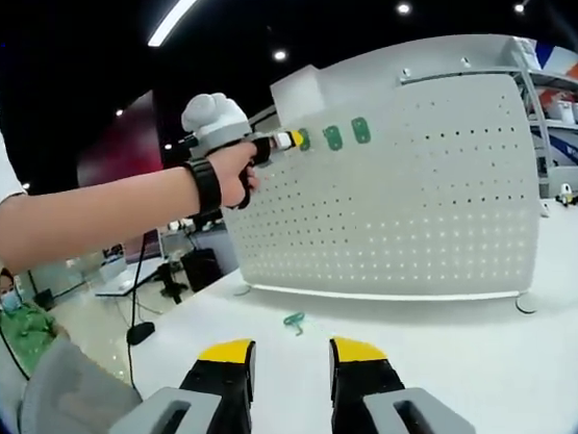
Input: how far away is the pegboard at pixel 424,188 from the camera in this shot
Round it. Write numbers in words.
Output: Thirty centimetres.
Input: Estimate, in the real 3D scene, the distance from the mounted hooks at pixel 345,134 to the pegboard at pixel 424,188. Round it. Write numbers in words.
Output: Sixteen centimetres.
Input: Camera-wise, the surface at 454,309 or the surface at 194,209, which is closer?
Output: The surface at 194,209.
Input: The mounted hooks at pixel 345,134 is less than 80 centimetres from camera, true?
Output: Yes.
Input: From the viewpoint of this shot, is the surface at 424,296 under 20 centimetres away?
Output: No.
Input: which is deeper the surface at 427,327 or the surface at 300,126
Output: The surface at 300,126.
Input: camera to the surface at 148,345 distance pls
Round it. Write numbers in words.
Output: Thirty-nine centimetres.
